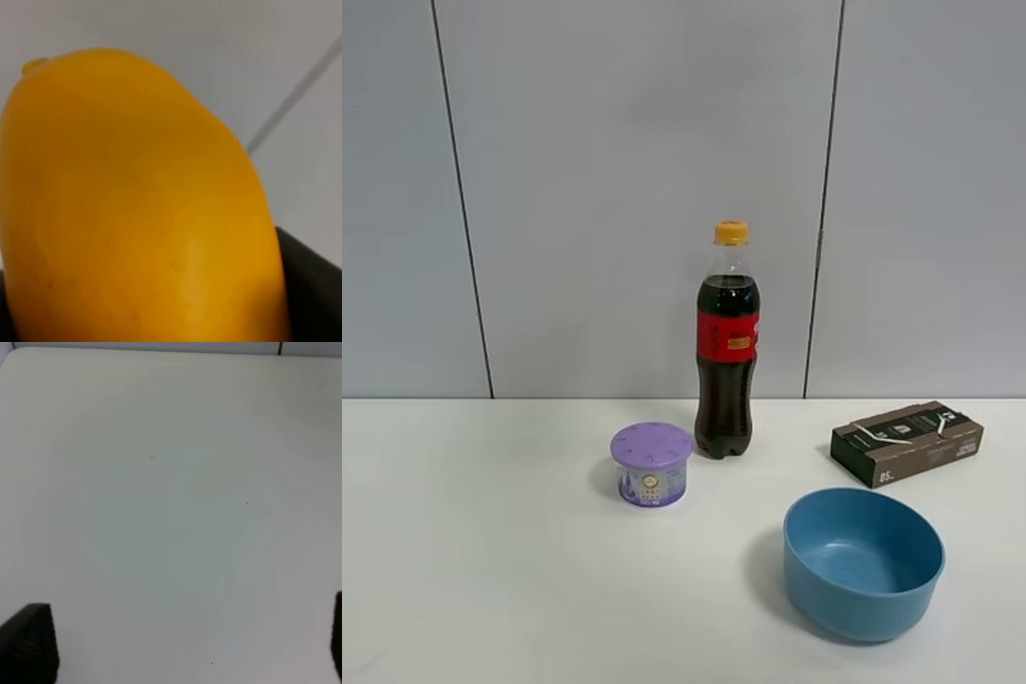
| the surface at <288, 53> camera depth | 0.419 m |
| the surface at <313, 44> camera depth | 0.407 m |
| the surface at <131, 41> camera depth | 0.442 m |
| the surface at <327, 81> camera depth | 0.434 m |
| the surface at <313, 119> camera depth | 0.475 m |
